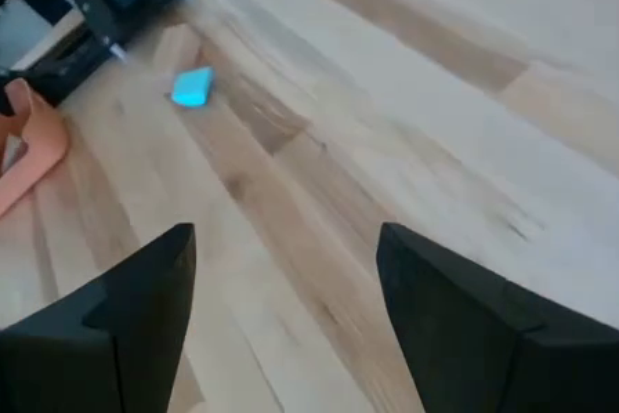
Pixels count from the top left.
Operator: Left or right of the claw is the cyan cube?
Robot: left
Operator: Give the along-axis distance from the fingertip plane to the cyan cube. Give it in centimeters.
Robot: 32
